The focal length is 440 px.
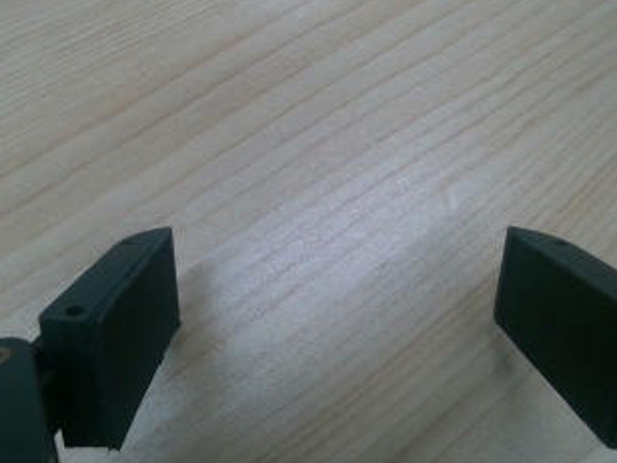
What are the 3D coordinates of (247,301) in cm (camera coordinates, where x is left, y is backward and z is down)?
(1.6, -11.3, 1.8)

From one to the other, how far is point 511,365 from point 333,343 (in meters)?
0.045

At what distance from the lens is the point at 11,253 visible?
11.5 centimetres

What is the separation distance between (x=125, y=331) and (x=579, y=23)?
0.544 feet

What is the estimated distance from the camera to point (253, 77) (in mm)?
136

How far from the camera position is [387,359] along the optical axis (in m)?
0.110

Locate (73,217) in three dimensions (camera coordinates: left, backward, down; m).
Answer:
(0.066, -0.119, -0.004)

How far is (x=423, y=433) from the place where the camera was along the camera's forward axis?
10.5 cm

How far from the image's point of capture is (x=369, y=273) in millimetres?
117

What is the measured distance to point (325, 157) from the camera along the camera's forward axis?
127 mm

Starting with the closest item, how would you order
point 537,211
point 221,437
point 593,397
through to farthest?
1. point 593,397
2. point 221,437
3. point 537,211

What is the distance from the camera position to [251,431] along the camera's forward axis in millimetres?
103

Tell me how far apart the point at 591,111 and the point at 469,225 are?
2.21 inches

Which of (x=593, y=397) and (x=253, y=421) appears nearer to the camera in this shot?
(x=593, y=397)

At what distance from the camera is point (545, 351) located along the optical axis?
0.269 ft

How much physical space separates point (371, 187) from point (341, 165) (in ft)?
0.036

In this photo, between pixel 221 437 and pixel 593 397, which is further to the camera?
pixel 221 437

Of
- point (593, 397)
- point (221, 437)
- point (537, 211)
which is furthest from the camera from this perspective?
point (537, 211)

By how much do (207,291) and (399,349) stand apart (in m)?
0.052

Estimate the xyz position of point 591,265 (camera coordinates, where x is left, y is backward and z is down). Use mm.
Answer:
(-49, -76, 6)

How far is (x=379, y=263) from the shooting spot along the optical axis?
11.8 centimetres

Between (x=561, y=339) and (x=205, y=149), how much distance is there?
9.9cm

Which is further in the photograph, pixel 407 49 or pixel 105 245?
pixel 407 49
